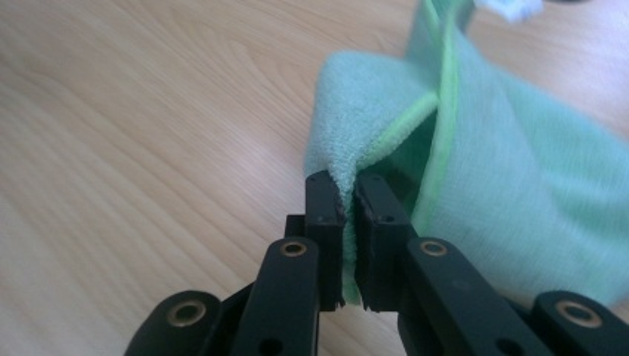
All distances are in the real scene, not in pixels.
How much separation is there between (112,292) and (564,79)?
0.964 ft

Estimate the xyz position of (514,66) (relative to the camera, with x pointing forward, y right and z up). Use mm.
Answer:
(214, 134, 75)

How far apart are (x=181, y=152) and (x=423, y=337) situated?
0.598 feet

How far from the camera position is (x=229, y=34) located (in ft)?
0.840

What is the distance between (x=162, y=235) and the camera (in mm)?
178

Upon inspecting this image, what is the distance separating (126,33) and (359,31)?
0.194m

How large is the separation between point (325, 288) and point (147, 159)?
17.1 cm

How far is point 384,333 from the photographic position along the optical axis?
146 mm

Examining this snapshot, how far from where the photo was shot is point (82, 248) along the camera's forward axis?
0.178 m

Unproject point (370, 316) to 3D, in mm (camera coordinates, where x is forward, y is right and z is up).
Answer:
(150, 26, -65)

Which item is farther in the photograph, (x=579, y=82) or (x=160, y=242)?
(x=579, y=82)

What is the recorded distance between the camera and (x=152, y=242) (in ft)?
0.579

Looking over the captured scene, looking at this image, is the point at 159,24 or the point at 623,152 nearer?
the point at 623,152

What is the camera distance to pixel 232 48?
0.813ft

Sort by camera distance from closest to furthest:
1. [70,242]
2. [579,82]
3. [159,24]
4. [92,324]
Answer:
[92,324], [70,242], [579,82], [159,24]

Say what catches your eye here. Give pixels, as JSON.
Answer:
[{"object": "cloth", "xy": [521, 195]}, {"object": "white tag", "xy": [511, 8]}]

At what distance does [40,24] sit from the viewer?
11.28 inches

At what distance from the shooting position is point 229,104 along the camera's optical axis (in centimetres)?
22.0
